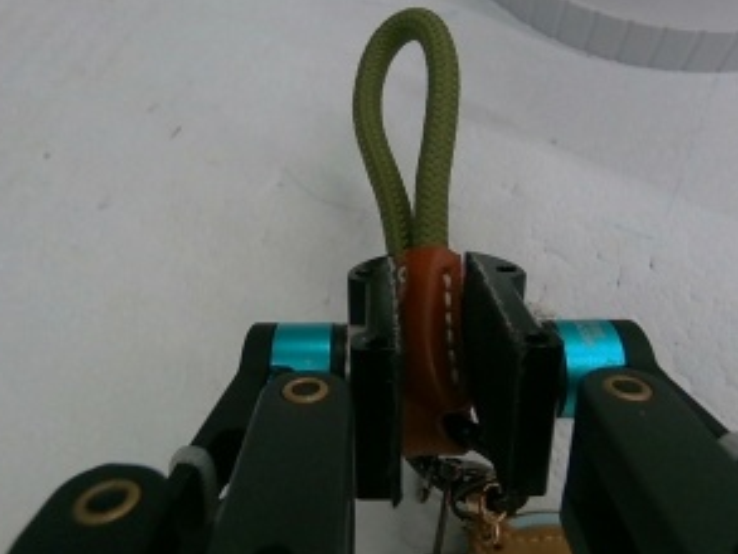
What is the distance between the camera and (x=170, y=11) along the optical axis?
0.668 feet

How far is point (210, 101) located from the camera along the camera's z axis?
7.23 inches

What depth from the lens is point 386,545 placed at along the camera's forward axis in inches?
4.90

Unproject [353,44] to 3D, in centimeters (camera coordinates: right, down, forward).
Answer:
(-0.5, -7.9, 18.7)

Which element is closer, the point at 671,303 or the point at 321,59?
the point at 671,303

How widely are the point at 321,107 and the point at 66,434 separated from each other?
12.0 centimetres

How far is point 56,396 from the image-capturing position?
148mm

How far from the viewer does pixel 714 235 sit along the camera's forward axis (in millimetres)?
146

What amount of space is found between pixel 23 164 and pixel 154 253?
2.45 inches

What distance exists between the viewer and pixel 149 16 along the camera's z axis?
0.669ft

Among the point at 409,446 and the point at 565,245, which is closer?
the point at 409,446

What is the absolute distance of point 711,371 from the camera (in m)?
0.13

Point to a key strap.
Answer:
(411, 142)

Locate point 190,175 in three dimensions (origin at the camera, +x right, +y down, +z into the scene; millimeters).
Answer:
(-56, -32, 172)

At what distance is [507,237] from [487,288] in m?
0.07

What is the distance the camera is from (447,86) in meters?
0.11

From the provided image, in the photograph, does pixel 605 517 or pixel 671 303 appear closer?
pixel 605 517

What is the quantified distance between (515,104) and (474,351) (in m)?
0.11
